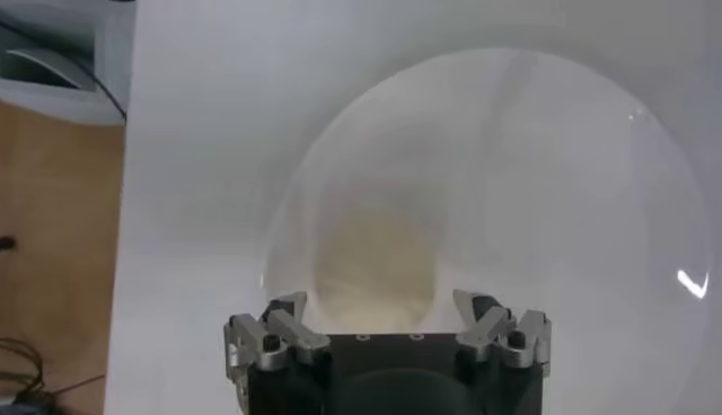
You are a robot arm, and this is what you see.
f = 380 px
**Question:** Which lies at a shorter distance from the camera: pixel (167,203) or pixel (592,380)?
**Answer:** Pixel (167,203).

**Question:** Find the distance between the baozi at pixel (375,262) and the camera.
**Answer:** 0.25 meters.

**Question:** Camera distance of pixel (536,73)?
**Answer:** 0.24 meters.

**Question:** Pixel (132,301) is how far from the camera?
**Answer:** 0.24 meters.

